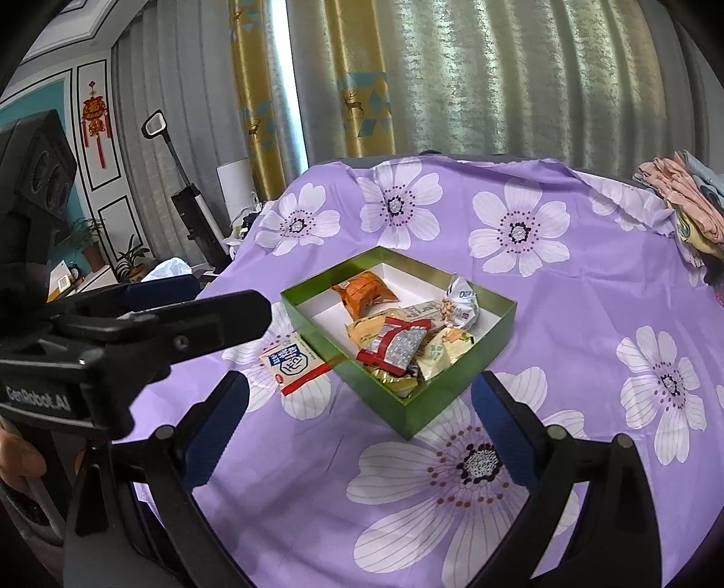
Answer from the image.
which nearer the silver-blue pack near (462, 300) vs the red-and-grey pack near (397, 345) ... the red-and-grey pack
the orange pack near (364, 294) rearward offset from point (527, 367) ... 12.9 cm
the green box near (441, 402) camera distance ... 26.4 cm
depth at point (185, 114) ... 113.2 cm
point (313, 59) z-depth ... 82.4 cm
the orange pack near (364, 294) → the green box near (441, 402) length ... 21.2 cm
depth to point (581, 384) ... 25.3 cm
